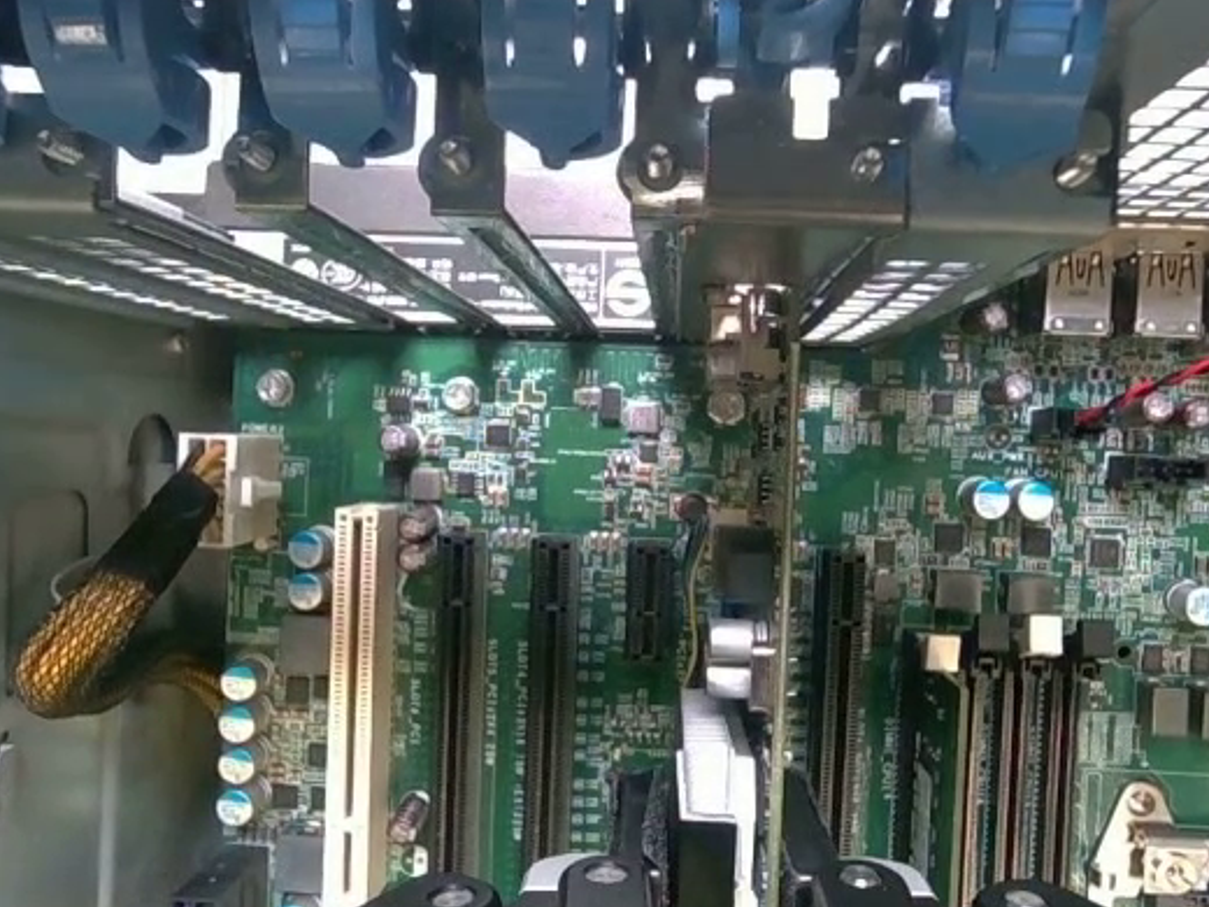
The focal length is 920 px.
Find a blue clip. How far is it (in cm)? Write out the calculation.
Pixel: (549, 52)
Edges: (485, 67), (615, 59)
Span in the image = sqrt((615 - 485)**2 + (67 - 59)**2) = 130 px
True span ~ 1.1 cm
Depth = focal length * true span / span in the image = 920 * 1.1 / 130 = 7.8 cm
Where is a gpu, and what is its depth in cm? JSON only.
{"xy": [754, 587], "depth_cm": 15.1}
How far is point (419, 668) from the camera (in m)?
0.204
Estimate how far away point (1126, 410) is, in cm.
19.3
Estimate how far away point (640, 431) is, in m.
0.201
